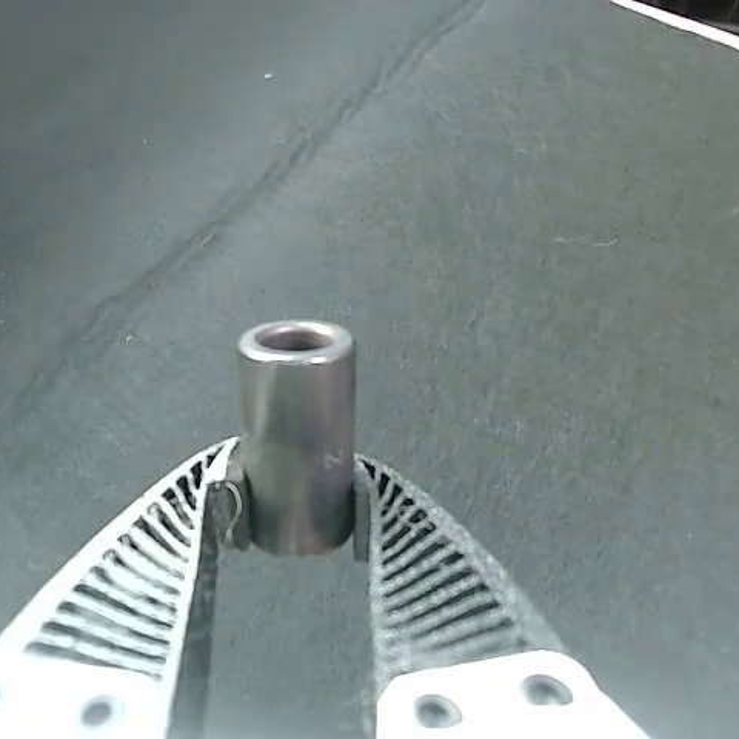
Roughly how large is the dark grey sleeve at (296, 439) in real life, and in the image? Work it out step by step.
Real span ≈ 4.1 cm
Opposite edges: (296, 321), (296, 555)
Apparent span = 555 - 321 = 234 px
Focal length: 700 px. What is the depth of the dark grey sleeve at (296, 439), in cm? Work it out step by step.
Depth = focal length · real span / apparent span = 700 · 4.1 / 234 = 12.3 cm
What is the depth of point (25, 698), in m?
0.074
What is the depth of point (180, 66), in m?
0.410
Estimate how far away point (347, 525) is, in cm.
12.5
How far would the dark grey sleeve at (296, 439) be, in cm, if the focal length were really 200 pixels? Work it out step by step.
Depth = focal length · real span / apparent span = 200 · 4.1 / 234 = 3.5 cm
